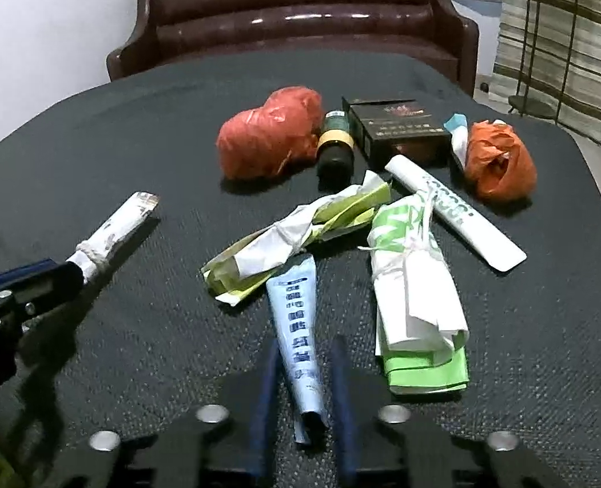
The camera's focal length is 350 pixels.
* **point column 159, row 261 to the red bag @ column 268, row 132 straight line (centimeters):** 8.5
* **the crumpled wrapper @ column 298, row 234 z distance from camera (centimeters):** 14.2
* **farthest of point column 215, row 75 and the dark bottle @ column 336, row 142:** point column 215, row 75
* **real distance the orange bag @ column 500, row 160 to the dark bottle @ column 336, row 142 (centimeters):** 8.8
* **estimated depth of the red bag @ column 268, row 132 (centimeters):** 17.8
